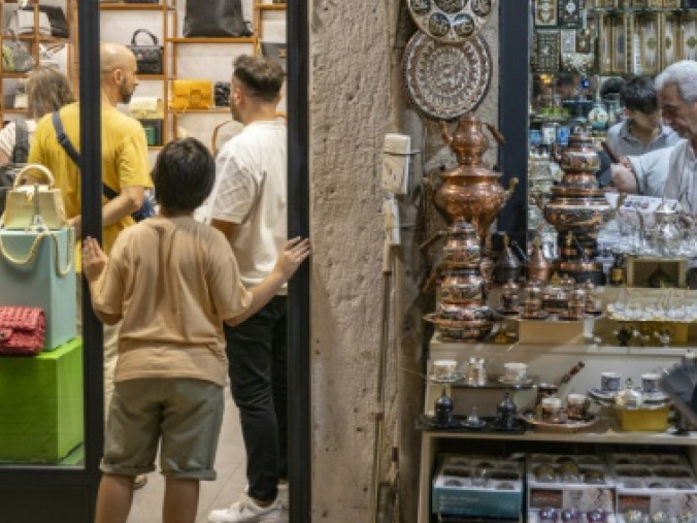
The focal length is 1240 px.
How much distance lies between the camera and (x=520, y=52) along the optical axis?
4.05 m

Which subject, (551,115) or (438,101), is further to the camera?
(551,115)

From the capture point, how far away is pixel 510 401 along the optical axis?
3.59 meters

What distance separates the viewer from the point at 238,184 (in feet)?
15.1

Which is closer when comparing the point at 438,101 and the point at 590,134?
the point at 438,101

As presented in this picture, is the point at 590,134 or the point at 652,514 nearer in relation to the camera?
the point at 652,514

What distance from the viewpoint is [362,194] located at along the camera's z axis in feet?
13.6

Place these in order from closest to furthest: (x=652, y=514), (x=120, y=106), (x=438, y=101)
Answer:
(x=652, y=514) → (x=438, y=101) → (x=120, y=106)

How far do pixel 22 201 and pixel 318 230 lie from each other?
3.95 ft

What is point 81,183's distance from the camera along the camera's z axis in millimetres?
4480

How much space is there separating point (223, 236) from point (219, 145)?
3250 millimetres

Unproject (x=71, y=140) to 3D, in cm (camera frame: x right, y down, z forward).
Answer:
(-107, -47, 491)

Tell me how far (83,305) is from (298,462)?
982mm

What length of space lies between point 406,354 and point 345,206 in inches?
20.9

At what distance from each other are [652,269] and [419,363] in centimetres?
84

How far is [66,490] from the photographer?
4542 millimetres

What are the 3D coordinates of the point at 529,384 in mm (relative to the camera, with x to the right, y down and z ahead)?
(528, 358, 3616)

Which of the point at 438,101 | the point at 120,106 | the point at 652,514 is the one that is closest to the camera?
the point at 652,514

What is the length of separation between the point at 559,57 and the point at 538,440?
6.91 feet

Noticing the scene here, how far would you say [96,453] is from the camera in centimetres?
452

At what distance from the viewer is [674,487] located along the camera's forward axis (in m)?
3.44

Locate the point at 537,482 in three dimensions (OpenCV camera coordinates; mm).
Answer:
(531, 618, 3488)

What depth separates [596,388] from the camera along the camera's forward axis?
366 centimetres
